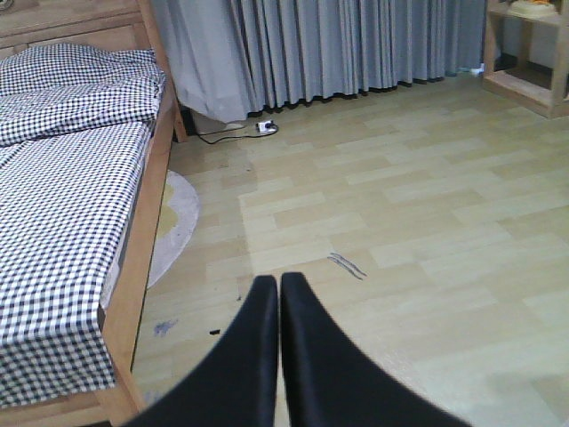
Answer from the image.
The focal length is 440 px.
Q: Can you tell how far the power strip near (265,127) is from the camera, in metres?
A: The power strip near (265,127) sits about 2.49 m away.
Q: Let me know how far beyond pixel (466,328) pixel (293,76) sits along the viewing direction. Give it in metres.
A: 1.96 m.
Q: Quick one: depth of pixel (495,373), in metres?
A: 1.03 m or so.
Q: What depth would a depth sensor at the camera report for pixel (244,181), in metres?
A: 2.03 m from the camera.
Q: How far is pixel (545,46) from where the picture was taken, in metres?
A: 2.86 m from the camera.
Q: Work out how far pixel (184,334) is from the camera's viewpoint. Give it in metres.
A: Roughly 1.42 m.
